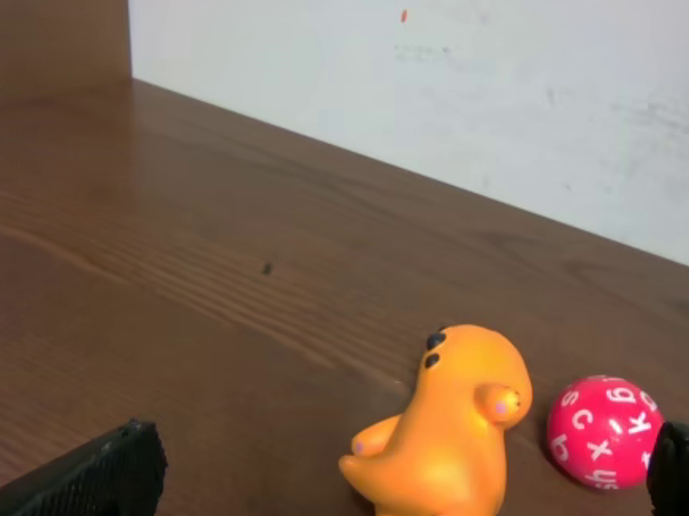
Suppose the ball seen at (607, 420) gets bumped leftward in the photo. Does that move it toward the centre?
yes

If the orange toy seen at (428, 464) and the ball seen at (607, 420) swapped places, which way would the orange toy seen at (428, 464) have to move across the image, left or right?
right

